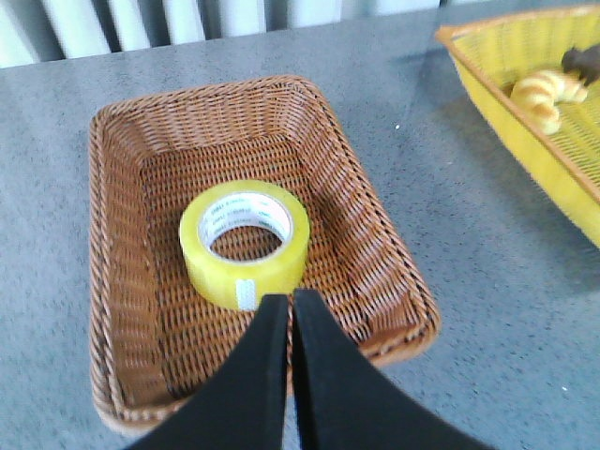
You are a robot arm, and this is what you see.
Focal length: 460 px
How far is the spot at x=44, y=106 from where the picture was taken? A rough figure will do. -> 57 centimetres
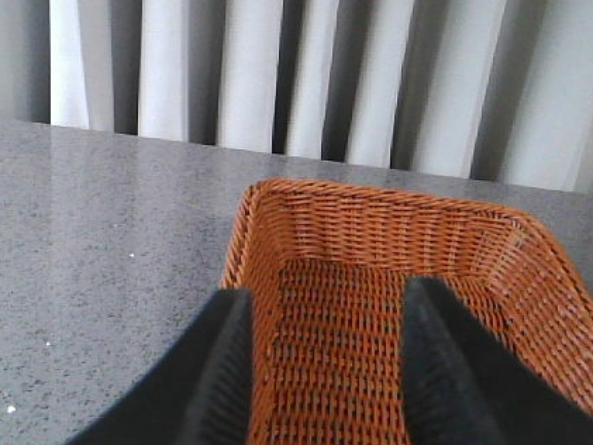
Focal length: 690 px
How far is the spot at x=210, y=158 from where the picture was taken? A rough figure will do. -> 73 centimetres
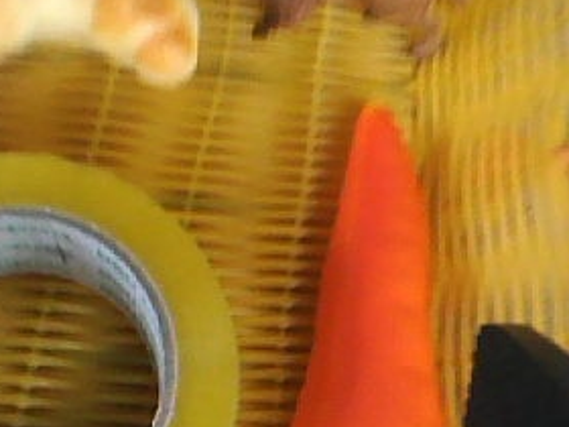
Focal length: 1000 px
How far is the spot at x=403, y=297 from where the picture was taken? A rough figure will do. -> 27 centimetres
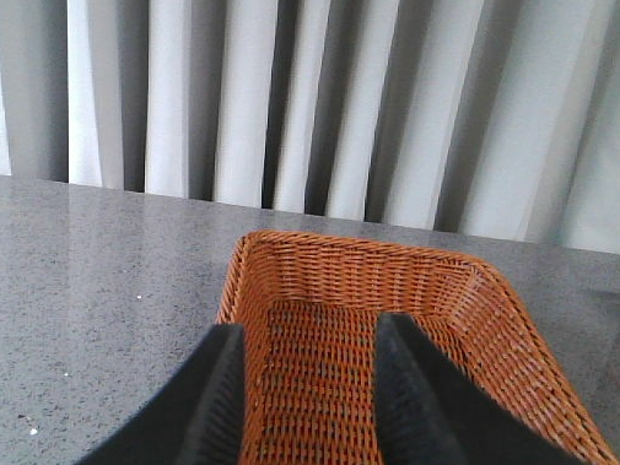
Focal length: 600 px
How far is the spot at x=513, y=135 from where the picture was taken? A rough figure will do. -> 74 centimetres
